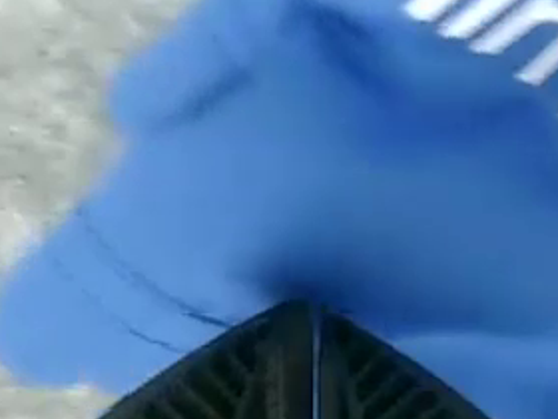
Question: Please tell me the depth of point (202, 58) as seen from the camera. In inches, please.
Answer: 5.3

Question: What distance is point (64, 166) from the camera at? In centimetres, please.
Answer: 14.8

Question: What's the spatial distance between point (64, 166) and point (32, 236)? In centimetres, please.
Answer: 1.4

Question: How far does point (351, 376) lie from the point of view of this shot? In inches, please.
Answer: 4.6

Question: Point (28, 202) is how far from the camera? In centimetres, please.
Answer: 15.1

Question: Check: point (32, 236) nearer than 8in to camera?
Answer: Yes.

